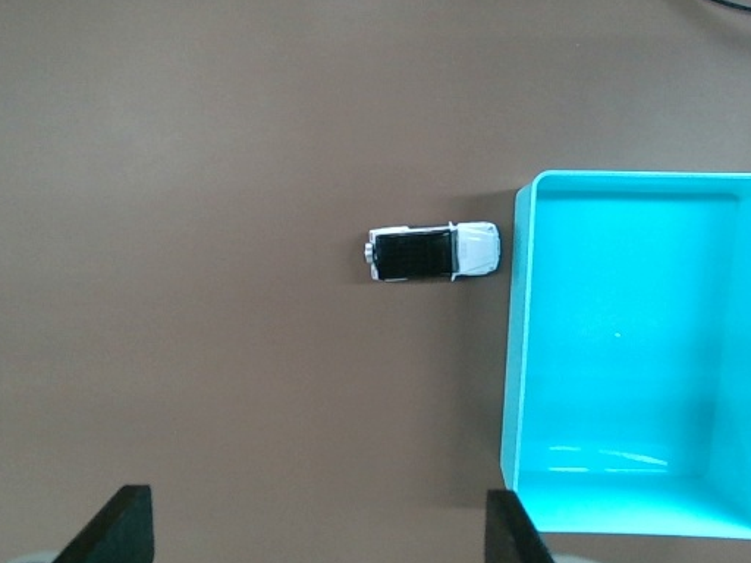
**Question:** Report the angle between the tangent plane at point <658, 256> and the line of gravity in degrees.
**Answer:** 89

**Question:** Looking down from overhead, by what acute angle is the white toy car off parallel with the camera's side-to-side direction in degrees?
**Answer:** 3

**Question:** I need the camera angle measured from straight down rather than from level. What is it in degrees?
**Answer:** 7

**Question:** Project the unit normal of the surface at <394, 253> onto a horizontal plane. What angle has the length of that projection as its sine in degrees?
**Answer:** 3

